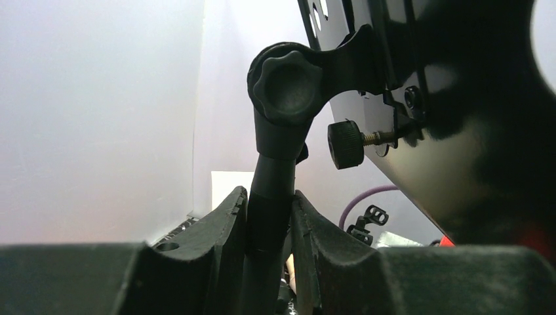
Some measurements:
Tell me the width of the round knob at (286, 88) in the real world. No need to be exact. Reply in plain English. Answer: The round knob at (286, 88): about 27 millimetres.
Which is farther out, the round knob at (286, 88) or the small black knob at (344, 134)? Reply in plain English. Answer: The small black knob is farther.
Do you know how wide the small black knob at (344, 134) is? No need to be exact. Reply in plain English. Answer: Roughly 17 millimetres.
